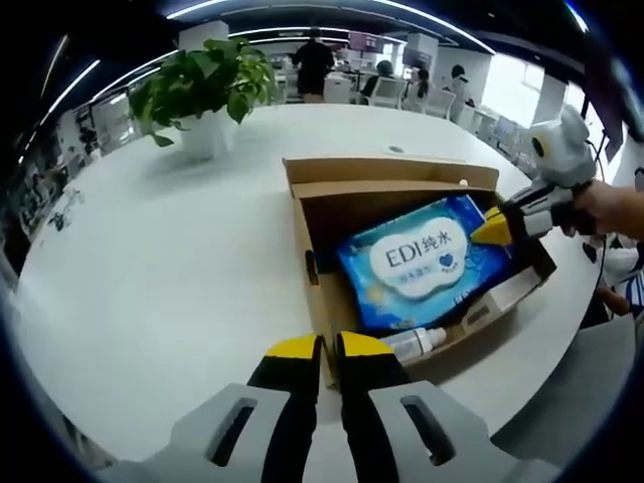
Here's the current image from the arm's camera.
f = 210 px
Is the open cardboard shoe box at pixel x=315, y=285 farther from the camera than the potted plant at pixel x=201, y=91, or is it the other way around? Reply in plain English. The potted plant, it's more distant.
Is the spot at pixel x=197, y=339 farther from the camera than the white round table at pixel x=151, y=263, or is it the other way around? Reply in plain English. The white round table at pixel x=151, y=263, it's more distant.
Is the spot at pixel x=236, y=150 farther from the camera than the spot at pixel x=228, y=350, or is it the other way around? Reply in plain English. The spot at pixel x=236, y=150, it's more distant.
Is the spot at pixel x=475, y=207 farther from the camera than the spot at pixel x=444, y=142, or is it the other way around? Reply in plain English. The spot at pixel x=444, y=142, it's more distant.
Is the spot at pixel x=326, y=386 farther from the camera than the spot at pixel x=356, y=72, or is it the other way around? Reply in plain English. The spot at pixel x=356, y=72, it's more distant.
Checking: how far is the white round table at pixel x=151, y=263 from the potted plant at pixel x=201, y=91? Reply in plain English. I get 32.2 centimeters.
